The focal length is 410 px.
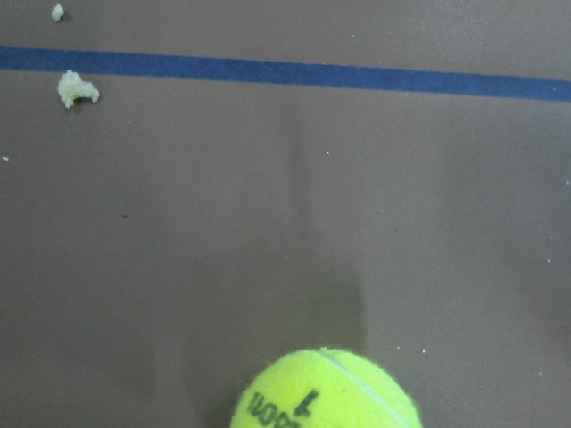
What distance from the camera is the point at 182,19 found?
17.9cm

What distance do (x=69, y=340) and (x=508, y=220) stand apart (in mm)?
198

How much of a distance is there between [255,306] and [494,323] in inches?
4.19

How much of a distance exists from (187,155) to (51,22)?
8.1 cm

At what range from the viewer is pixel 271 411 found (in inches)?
5.08

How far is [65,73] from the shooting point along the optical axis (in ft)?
0.58

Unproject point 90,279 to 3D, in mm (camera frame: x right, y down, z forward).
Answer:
(-82, 27, 175)

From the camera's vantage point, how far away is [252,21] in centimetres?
18.1

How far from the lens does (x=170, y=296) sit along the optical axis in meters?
0.18

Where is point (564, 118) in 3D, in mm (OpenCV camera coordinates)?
(127, -45, 188)

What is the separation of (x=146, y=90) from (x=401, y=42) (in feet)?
0.37

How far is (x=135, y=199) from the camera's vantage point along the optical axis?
17.7 cm

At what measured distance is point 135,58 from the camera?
0.584ft

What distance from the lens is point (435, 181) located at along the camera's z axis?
184 millimetres

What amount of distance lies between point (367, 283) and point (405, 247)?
23 millimetres

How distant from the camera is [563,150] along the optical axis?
187mm

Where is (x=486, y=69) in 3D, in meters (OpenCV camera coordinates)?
(0.091, -0.066, 0.186)
